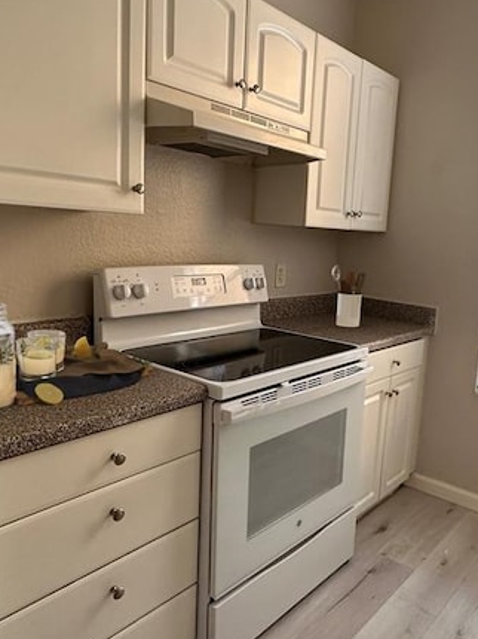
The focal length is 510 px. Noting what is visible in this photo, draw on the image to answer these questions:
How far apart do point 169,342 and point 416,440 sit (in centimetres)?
148

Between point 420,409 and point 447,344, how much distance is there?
1.29 feet

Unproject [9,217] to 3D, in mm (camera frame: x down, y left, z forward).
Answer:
(-306, 666, 1674)

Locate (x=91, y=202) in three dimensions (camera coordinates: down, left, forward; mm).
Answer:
(-332, 401, 1540)

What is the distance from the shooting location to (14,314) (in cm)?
173

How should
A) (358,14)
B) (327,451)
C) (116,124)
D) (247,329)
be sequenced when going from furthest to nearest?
1. (358,14)
2. (247,329)
3. (327,451)
4. (116,124)

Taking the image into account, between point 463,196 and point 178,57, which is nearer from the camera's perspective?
point 178,57

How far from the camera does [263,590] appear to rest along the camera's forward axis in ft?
5.55

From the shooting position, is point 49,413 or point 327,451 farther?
point 327,451

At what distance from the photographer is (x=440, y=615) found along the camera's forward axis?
177 centimetres

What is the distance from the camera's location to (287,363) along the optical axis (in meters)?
1.75

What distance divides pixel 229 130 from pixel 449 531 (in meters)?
2.01

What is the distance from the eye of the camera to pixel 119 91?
5.07 feet

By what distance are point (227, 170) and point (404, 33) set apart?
1.23m

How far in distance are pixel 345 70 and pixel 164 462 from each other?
72.2 inches

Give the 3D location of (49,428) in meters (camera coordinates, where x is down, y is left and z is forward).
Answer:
(0.23, 0.39, 1.19)

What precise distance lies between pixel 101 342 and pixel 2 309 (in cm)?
39

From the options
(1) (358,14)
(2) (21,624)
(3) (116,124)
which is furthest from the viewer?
(1) (358,14)

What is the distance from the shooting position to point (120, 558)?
137cm

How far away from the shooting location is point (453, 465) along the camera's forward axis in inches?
98.6

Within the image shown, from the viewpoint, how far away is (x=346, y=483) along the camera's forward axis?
6.49 feet

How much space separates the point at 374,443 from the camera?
2.30 metres

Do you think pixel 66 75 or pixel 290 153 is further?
pixel 290 153
